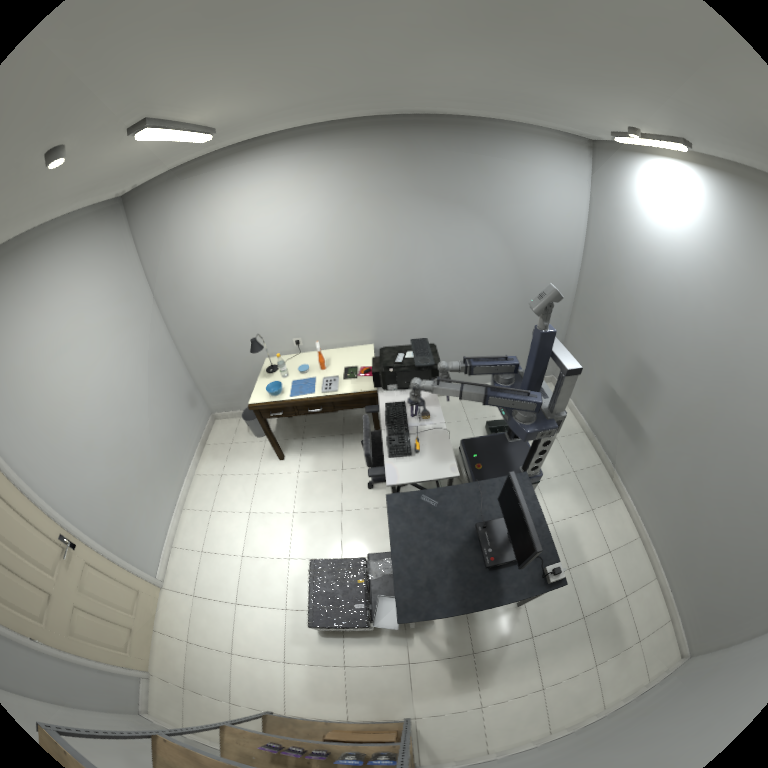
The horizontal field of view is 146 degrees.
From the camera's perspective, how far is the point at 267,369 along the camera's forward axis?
247.6cm

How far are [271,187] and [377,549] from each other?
271.2 centimetres

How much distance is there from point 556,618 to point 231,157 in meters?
3.89

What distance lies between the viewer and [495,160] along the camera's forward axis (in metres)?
1.69

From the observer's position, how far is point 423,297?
2.41 meters

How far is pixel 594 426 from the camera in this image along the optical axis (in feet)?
7.72

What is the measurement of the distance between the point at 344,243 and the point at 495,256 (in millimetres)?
1213

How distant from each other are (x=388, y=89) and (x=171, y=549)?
3.51 m

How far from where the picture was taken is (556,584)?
1.02m

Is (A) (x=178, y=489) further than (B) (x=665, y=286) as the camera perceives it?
Yes

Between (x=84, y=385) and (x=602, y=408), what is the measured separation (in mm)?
4106

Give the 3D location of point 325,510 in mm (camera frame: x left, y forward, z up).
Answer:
(464, 2214, -1003)

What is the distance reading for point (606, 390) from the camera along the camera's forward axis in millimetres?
2146

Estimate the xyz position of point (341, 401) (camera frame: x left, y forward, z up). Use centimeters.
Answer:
(31.5, 221.1, -13.0)

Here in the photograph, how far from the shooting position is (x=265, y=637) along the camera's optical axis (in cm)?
141.1

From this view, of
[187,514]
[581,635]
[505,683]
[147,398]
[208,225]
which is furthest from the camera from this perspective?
[187,514]

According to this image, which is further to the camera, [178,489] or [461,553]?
[178,489]

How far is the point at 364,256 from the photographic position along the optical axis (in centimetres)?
215.3

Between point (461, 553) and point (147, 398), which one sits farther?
point (147, 398)

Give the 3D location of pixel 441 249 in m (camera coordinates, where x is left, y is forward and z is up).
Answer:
(-0.446, 2.149, 1.044)

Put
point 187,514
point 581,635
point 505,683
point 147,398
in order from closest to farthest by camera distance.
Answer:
point 505,683
point 581,635
point 147,398
point 187,514

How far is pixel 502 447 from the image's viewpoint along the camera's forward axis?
2216 mm

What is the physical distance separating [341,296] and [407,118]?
1.49m
